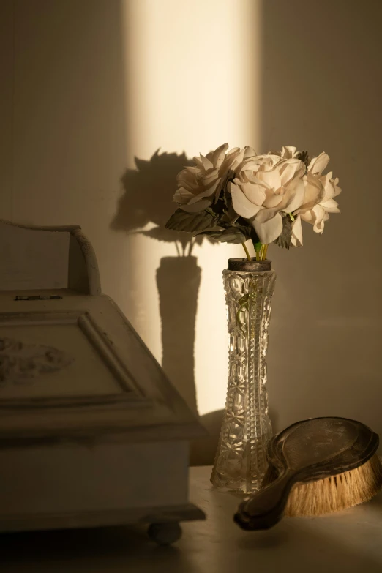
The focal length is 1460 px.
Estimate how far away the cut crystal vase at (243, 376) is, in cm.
121.5
